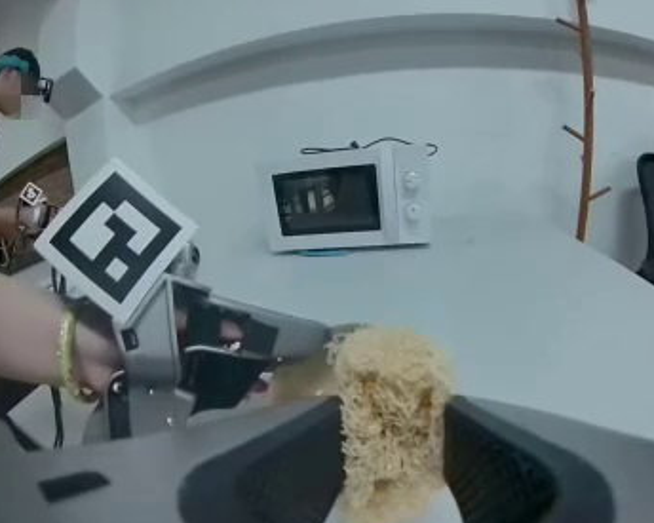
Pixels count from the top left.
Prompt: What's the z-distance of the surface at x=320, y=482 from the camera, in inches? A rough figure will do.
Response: Around 4 in

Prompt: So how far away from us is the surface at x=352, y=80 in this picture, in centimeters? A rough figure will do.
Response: Around 100 cm

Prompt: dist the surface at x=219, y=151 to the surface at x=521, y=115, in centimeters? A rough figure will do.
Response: Around 128 cm

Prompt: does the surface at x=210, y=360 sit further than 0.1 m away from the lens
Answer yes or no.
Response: Yes

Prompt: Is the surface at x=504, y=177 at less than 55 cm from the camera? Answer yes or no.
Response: No

